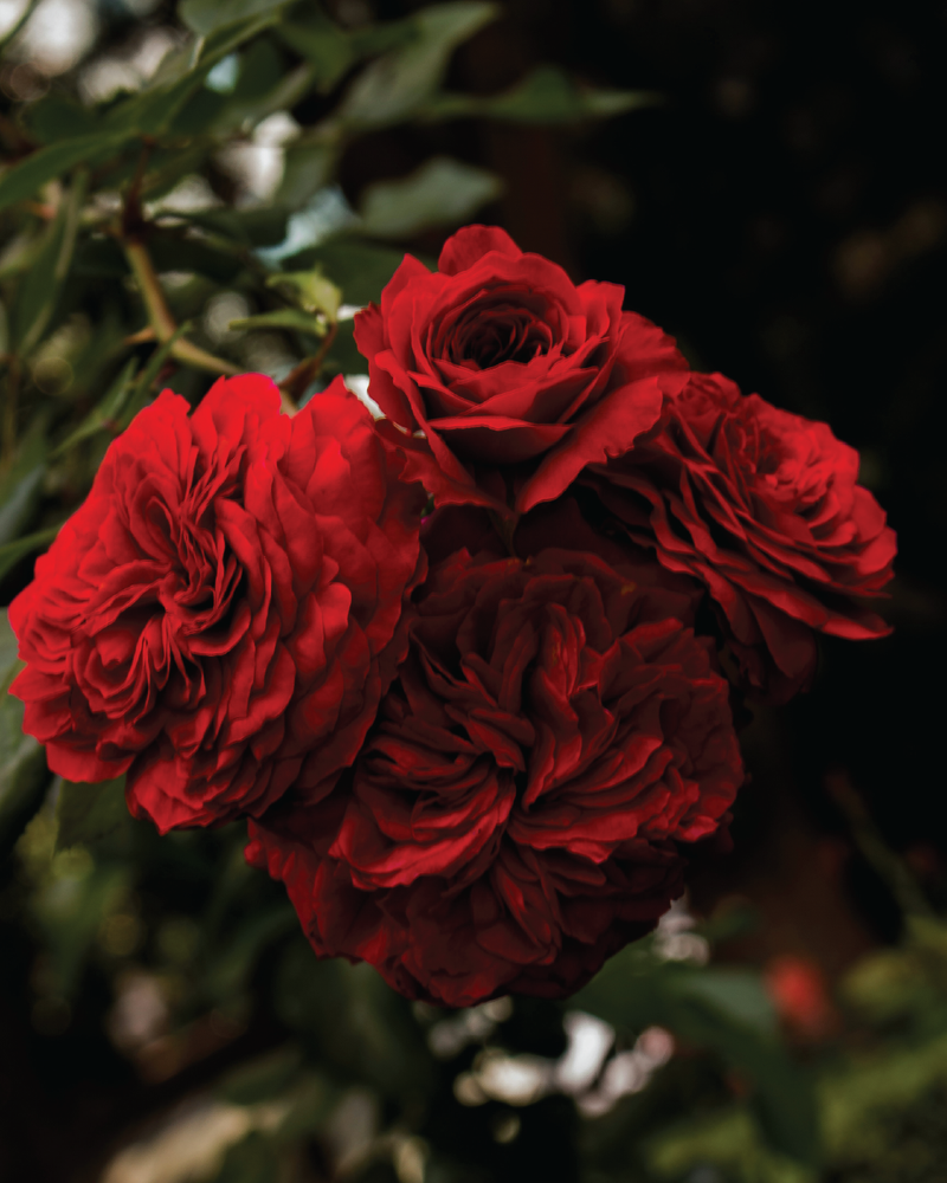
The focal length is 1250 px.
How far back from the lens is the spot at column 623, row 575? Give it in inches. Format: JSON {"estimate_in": 9}
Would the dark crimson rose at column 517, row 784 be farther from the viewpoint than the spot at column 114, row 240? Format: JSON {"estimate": false}
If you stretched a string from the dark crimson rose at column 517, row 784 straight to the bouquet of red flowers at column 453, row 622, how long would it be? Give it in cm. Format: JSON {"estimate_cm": 3}
